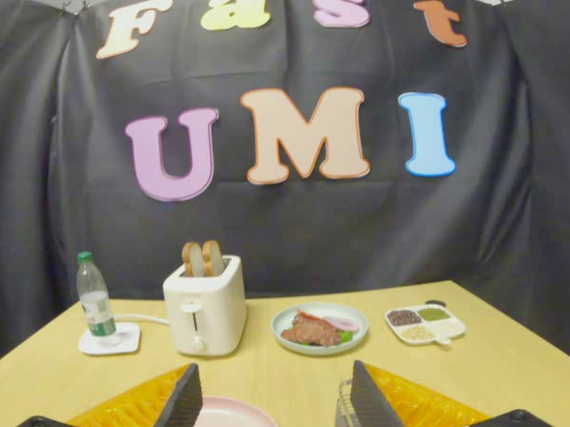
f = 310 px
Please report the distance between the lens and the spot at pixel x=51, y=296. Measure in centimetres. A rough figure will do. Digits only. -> 84
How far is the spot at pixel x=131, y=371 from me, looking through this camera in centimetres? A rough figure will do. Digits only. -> 45
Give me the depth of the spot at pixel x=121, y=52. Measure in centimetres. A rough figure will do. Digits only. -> 84
